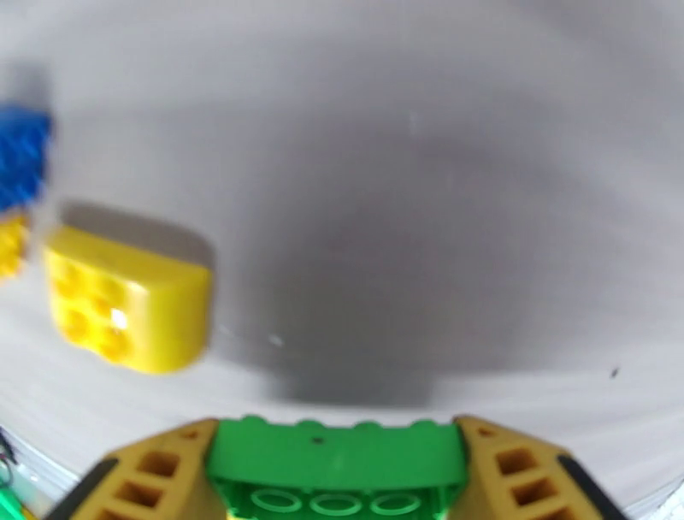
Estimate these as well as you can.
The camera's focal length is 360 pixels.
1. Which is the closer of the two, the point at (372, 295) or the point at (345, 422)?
The point at (372, 295)
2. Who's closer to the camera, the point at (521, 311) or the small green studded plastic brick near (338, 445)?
The small green studded plastic brick near (338, 445)
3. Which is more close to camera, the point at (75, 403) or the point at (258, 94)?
The point at (258, 94)
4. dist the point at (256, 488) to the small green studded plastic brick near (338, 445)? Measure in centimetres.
2.8 cm
